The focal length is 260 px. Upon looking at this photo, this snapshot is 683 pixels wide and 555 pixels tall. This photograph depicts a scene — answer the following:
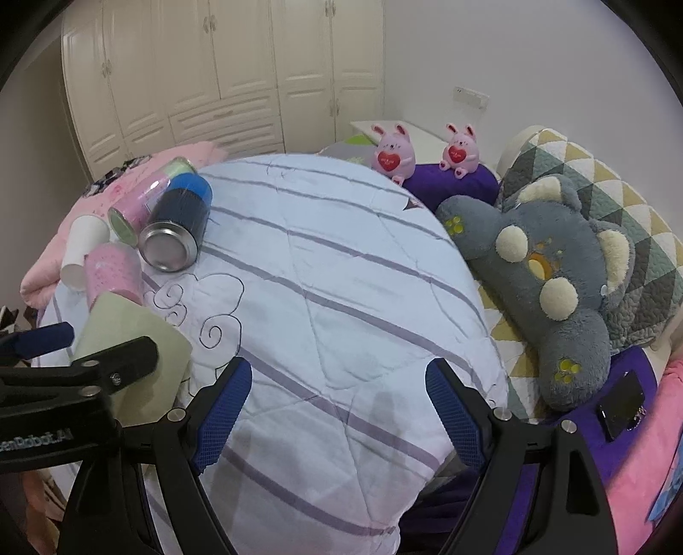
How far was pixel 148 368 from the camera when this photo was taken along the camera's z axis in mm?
100

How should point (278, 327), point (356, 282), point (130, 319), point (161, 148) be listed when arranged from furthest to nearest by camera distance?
1. point (161, 148)
2. point (356, 282)
3. point (278, 327)
4. point (130, 319)

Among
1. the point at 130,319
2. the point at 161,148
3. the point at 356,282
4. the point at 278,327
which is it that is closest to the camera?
the point at 130,319

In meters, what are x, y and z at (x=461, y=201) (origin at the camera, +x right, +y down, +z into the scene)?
(0.331, -0.242, 0.615)

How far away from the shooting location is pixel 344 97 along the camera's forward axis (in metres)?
1.536

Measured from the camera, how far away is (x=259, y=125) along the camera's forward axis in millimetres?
1532

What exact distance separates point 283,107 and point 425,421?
6.457ft

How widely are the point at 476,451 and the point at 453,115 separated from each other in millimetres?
1473

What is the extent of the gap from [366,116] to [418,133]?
64.7cm

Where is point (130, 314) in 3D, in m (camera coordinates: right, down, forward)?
(-0.112, 0.012, 0.111)

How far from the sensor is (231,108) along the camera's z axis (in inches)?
53.89

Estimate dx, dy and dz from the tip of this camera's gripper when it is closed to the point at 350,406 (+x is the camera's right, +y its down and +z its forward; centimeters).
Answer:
(0.7, 3.1, 1.6)

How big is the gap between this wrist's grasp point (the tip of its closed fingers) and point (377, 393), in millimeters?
40

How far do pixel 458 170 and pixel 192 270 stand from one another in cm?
70.7

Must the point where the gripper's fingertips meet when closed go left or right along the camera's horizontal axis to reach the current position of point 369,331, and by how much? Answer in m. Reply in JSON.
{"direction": "right", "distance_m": 0.021}

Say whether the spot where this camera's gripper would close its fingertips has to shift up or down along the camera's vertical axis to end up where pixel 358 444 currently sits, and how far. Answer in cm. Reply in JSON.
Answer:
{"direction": "down", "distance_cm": 4.9}

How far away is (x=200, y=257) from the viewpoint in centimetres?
24.0

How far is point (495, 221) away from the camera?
1.879 feet

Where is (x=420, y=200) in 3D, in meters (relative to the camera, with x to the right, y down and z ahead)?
(0.223, -0.243, 0.645)

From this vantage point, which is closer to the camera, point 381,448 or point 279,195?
point 381,448

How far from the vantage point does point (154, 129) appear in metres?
1.248

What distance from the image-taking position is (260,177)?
348 mm

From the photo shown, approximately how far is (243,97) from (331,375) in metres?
1.919

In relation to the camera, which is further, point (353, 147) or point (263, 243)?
point (353, 147)

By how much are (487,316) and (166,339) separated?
0.648 m

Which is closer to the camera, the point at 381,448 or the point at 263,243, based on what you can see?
the point at 381,448

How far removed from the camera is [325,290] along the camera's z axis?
20.5 centimetres
